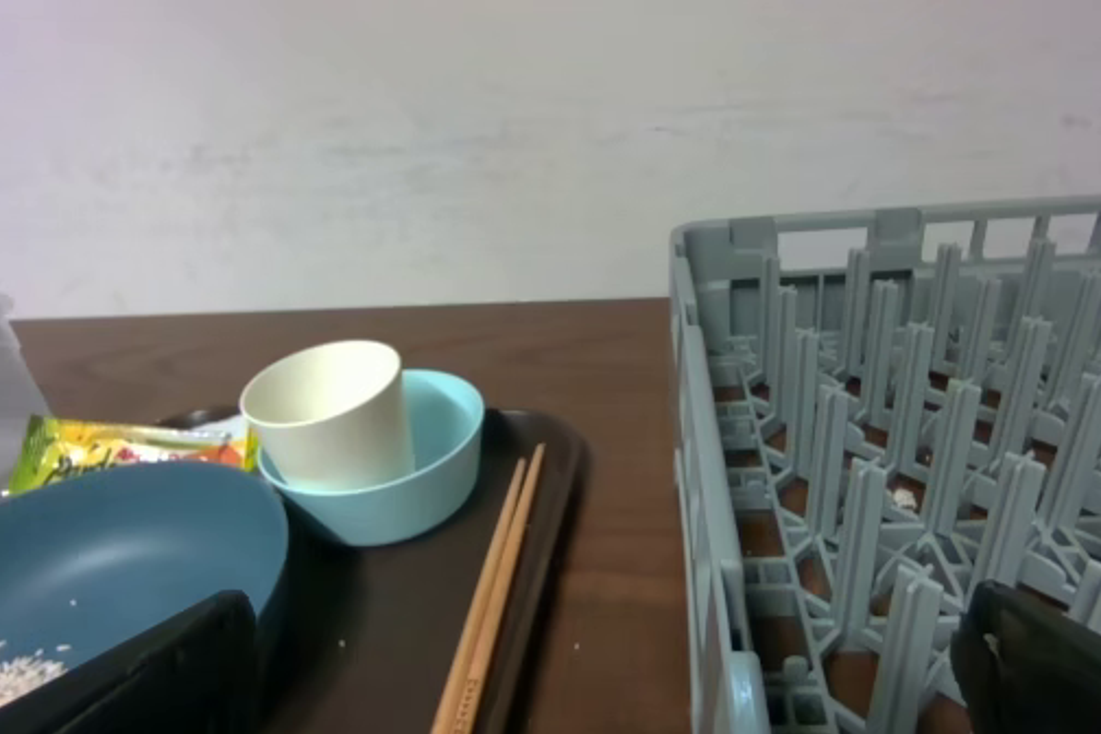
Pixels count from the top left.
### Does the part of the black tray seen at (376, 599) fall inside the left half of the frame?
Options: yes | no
yes

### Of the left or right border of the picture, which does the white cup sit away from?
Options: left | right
right

